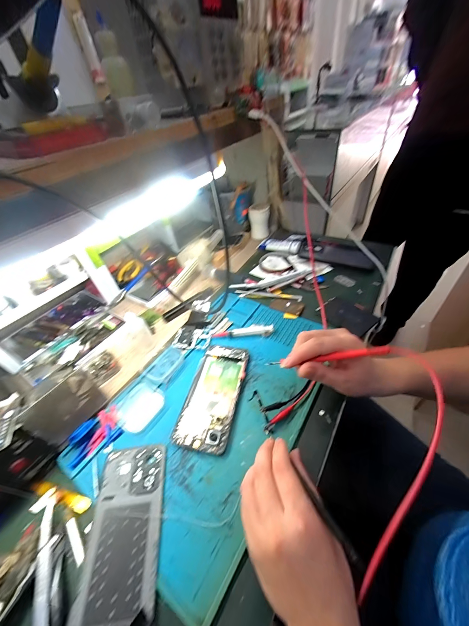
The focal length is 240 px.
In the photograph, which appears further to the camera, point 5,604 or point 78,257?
point 78,257

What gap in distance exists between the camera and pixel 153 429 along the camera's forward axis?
0.321 m

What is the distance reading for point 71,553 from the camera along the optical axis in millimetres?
244

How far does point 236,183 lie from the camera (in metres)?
0.685

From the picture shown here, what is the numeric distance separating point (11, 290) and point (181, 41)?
454 millimetres

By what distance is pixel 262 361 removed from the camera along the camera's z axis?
38.3 centimetres

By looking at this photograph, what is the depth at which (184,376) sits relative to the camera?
37.9 cm

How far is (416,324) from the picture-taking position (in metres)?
1.278

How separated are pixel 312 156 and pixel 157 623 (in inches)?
54.06

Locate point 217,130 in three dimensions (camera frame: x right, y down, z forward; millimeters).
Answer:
(-26, -283, 373)

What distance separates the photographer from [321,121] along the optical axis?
59.61 inches

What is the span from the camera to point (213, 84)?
389mm

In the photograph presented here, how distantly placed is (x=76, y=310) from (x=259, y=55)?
212.3 centimetres

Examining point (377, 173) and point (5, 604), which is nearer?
point (5, 604)

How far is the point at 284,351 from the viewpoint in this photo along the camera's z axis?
394mm

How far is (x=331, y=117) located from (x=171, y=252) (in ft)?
5.364

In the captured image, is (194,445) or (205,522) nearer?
(205,522)

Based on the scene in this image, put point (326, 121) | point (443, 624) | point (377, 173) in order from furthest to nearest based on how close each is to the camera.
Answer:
point (377, 173) > point (326, 121) > point (443, 624)

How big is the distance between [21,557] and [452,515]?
548mm

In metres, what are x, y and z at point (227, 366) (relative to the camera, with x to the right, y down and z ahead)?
(-0.012, 0.084, 0.380)

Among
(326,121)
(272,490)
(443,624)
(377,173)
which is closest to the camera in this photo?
(272,490)

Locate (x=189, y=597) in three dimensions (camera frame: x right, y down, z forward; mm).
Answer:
(-40, 252, 213)

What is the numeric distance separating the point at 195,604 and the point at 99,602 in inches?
3.39
